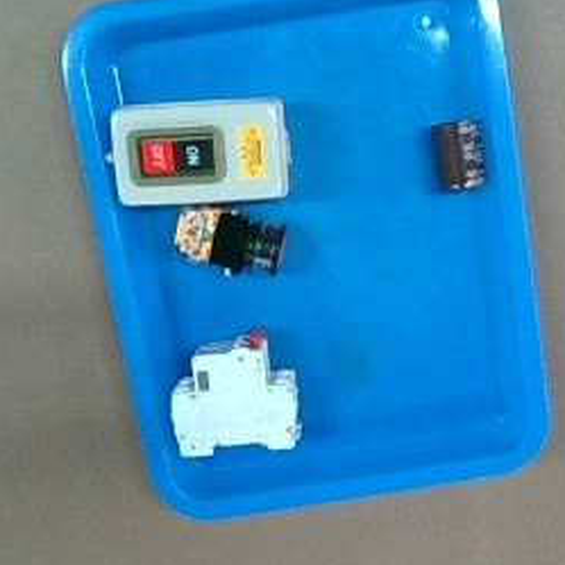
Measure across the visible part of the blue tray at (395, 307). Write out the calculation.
Physical size ≈ 26.4 cm
Edge pixels: (104, 270), (523, 203)
Size in pixels = √((523 − 104)² + (270 − 203)²) = 424 px
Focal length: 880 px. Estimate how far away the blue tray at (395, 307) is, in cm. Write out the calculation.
Distance = focal length × physical size / size in pixels = 880 × 26.4 / 424 = 54.8 cm
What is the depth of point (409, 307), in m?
0.59
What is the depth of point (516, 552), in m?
0.62
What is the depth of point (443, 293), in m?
0.59
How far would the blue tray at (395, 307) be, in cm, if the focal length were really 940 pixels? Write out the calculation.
Distance = focal length × physical size / size in pixels = 940 × 26.4 / 424 = 58.5 cm
